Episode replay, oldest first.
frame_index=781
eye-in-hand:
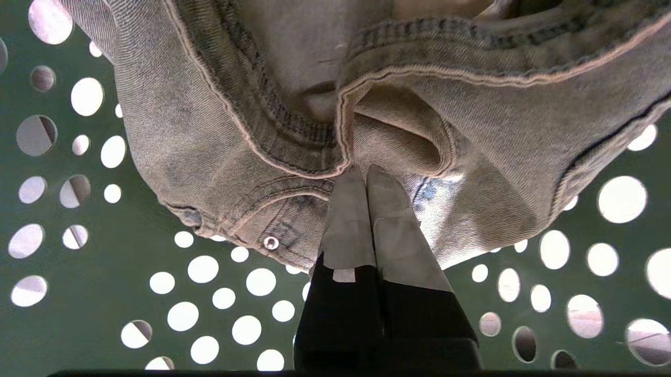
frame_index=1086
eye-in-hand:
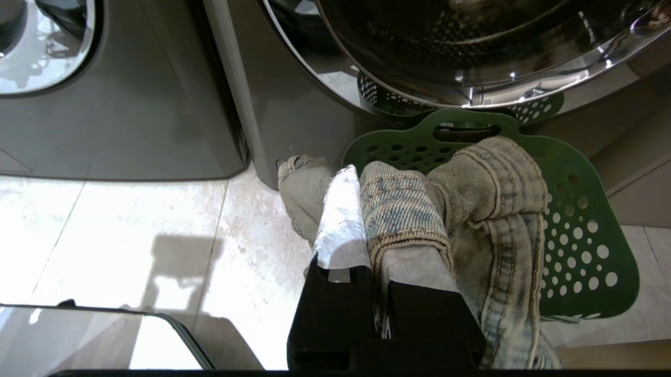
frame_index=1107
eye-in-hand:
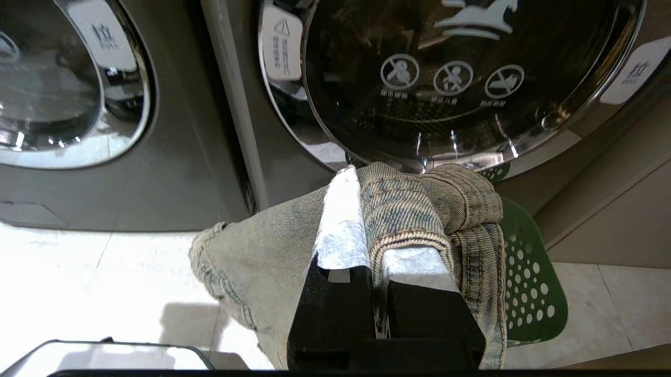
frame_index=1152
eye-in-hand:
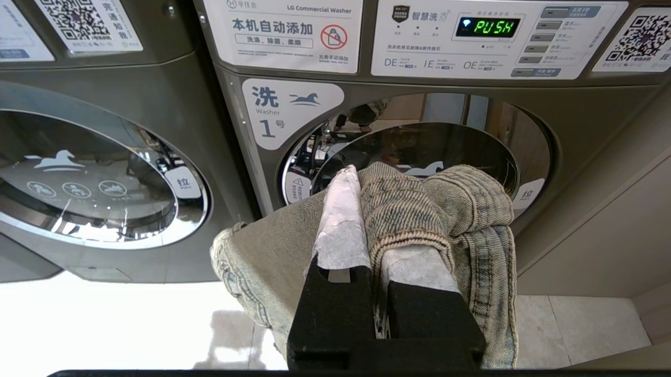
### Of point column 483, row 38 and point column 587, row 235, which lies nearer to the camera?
Point column 483, row 38

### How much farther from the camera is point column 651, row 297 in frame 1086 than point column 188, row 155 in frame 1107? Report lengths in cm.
10.0 cm

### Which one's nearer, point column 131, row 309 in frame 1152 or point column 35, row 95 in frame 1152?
Point column 35, row 95 in frame 1152

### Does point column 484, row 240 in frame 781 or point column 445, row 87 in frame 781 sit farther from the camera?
Point column 484, row 240 in frame 781

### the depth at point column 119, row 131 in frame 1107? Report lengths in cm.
56.9 cm

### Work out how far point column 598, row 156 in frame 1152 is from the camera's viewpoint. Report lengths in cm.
58.1 cm

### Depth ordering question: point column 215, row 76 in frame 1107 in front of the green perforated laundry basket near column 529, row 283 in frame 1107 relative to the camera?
Yes

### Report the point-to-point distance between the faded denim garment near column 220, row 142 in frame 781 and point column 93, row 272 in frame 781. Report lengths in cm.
10.4 cm

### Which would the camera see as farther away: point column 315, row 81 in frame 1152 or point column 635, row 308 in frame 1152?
Point column 635, row 308 in frame 1152

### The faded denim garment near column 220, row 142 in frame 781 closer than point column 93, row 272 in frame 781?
Yes

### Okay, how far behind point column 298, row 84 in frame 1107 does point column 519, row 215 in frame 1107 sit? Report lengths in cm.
19.6 cm

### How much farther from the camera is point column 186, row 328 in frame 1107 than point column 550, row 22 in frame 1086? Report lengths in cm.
40.1 cm

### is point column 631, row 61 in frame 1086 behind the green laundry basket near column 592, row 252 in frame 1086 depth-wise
No

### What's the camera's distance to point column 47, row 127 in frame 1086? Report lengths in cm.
59.1 cm

